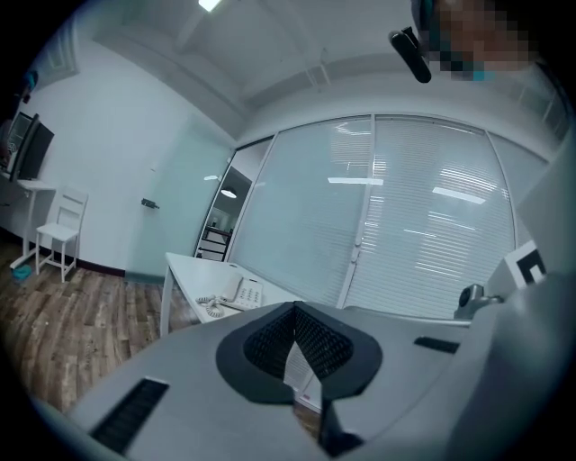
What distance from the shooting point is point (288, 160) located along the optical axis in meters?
1.199

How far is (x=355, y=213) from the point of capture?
0.777 m

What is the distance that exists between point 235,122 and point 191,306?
2.649 m

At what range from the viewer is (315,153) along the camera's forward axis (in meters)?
1.058

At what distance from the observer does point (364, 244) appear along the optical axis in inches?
27.63

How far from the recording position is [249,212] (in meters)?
1.264

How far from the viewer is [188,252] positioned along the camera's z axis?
1.626 metres

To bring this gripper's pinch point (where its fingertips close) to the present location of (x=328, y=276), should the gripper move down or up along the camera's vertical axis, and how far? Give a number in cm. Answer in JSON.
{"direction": "down", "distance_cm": 21.3}

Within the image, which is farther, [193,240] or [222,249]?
[222,249]

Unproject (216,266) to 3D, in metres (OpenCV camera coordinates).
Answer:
(-0.501, 0.241, 0.848)

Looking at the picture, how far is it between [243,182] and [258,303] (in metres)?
2.945

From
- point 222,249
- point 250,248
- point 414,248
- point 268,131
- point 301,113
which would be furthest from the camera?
point 222,249

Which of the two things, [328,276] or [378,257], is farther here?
[328,276]

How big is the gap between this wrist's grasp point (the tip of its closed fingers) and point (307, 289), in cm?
76.2

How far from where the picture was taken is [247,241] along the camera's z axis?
1173mm

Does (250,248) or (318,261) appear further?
(250,248)

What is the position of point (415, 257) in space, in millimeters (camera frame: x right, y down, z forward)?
(648, 135, 544)

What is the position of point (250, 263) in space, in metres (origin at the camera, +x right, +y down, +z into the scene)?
(-0.326, 0.264, 1.092)

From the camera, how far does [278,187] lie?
1160 millimetres

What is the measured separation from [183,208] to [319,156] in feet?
5.647

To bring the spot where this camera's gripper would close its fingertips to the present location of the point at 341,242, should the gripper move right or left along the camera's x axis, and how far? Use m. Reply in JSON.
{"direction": "right", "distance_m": 0.301}

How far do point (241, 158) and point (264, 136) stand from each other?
844 millimetres

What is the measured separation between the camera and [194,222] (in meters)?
1.648

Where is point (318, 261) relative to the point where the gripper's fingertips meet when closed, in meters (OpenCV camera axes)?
(0.168, 0.131, 0.708)

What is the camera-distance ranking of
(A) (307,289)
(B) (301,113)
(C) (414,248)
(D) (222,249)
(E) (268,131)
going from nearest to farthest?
(C) (414,248), (A) (307,289), (B) (301,113), (E) (268,131), (D) (222,249)

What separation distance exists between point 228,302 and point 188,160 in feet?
6.163

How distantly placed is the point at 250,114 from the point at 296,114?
1312mm
